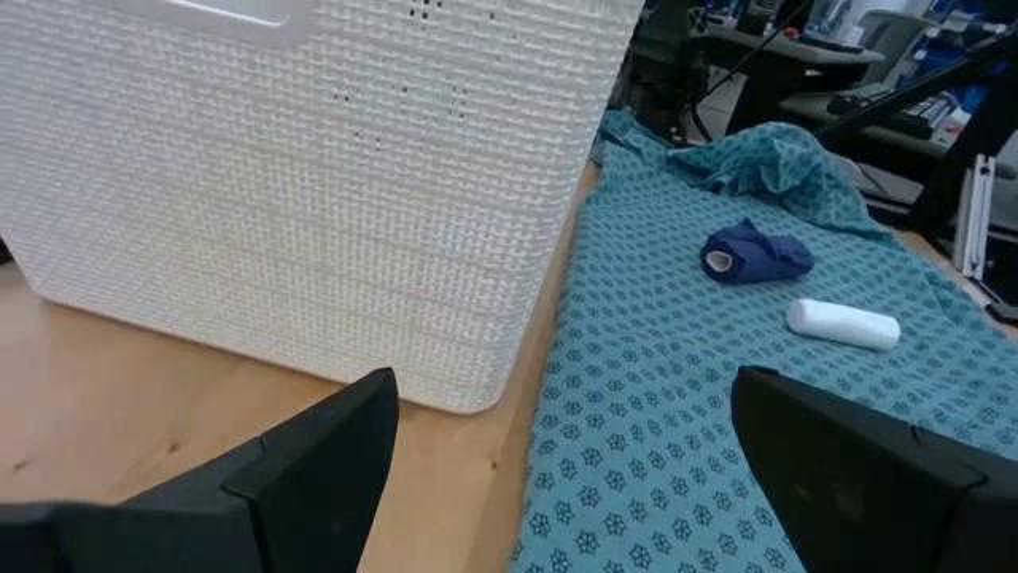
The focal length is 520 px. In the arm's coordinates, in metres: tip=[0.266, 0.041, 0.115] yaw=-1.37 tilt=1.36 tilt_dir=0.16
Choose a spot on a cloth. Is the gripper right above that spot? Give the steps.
Cloth: at (761, 257)
Going straight down, the gripper lands: below the picture
Offset right in the picture ~ 0.218 m
Offset up in the picture ~ 0.298 m
Picture right, in the arm's axes = (cos(yaw), sin(yaw)) = (cos(-1.37), sin(-1.37)) = (0.199, -0.980)
Picture up, in the arm's axes = (-sin(yaw), cos(yaw)) = (0.980, 0.199)
Move = offset right * picture right + offset up * picture up = 0.218 * (0.199, -0.980) + 0.298 * (0.980, 0.199) = (0.335, -0.154) m
Target = tip + move = (0.266, 0.041) + (0.335, -0.154) = (0.601, -0.113) m
Length of the move = sqrt(0.335**2 + (-0.154)**2) = 0.369 m
Lined up (within 0.02 m)? 0.369 >= 0.02, so no
